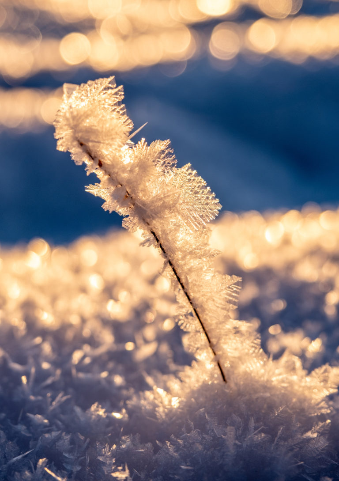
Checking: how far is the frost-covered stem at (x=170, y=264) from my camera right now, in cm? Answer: 14.0 cm
